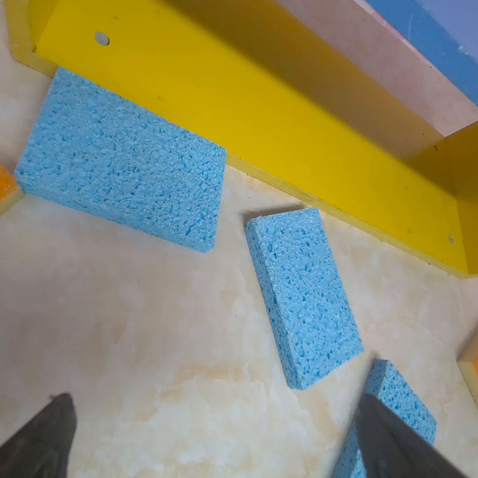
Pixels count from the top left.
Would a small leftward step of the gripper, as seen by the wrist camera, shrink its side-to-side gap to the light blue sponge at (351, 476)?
no
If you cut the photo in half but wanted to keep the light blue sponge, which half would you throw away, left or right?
left
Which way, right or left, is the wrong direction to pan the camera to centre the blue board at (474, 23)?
left
